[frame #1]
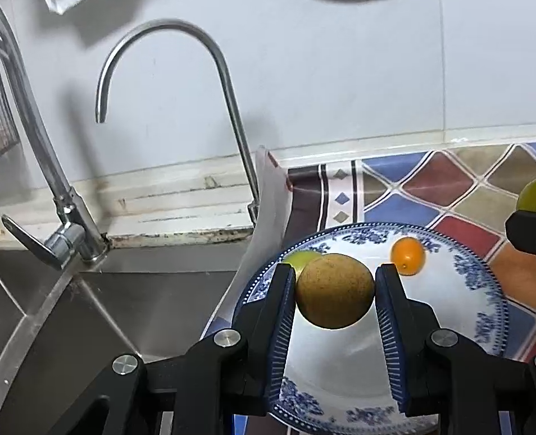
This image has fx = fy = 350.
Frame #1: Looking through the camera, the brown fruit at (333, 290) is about 110mm away.
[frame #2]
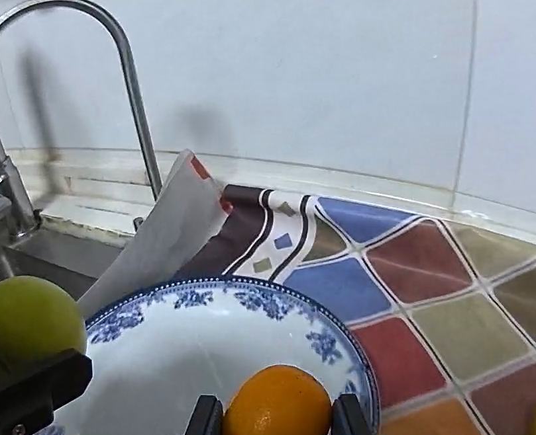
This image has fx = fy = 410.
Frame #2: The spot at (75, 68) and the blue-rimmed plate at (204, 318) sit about 343mm from each other.
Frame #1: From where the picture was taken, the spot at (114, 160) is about 482mm away.
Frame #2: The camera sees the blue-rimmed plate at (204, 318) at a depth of 284mm.
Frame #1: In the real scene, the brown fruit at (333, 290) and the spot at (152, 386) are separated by 65mm, point to point.
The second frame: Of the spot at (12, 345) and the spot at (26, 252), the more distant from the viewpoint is the spot at (26, 252).
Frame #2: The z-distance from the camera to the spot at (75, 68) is 426mm.
